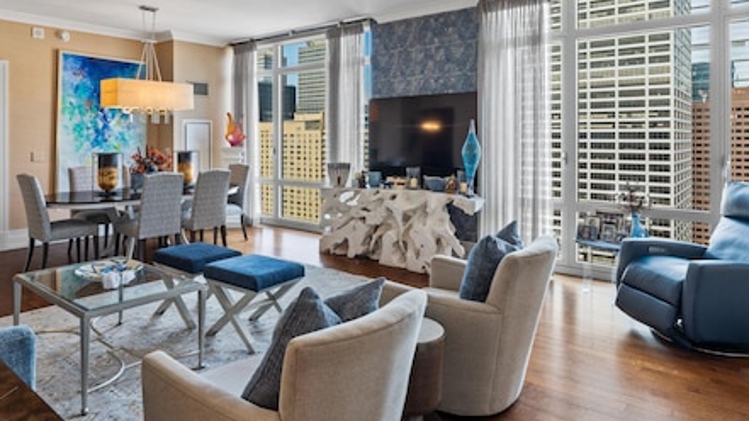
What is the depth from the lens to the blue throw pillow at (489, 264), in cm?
255.9
